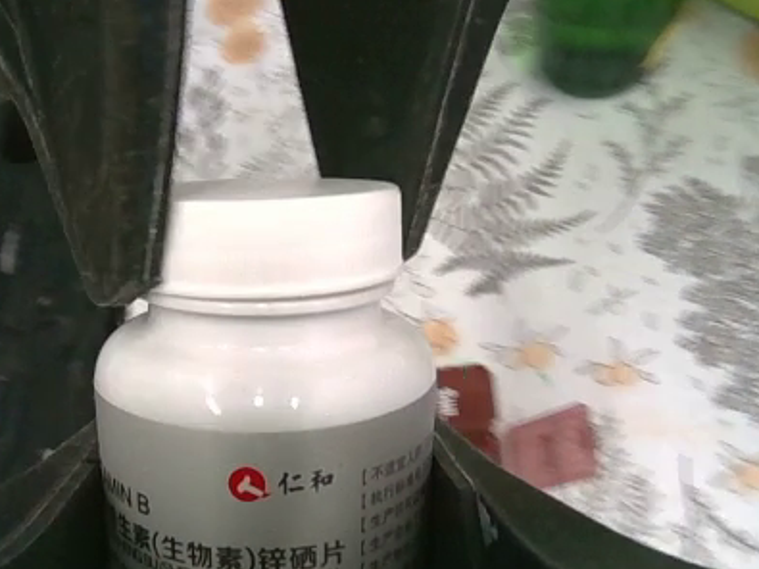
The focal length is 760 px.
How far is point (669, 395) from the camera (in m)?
0.309
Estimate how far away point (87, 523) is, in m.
0.107
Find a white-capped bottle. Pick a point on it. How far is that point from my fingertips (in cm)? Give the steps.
Where the fingertips would meet: at (272, 422), depth ≈ 14.9 cm
White-capped bottle: at (268, 402), depth ≈ 9.2 cm
Forward = object depth - fingertip depth = 9.2 - 14.9 = -5.7 cm
Right of the fingertips ≈ 0.0 cm
Down from the fingertips ≈ -1.0 cm
Distance = sqrt(forward^2 + right^2 + down^2) = sqrt((-5.7)^2 + 0.0^2 + (-1.0)^2) = 5.8 cm
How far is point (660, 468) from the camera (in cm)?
29.8
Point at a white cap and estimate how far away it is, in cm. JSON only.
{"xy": [246, 239], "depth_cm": 9.2}
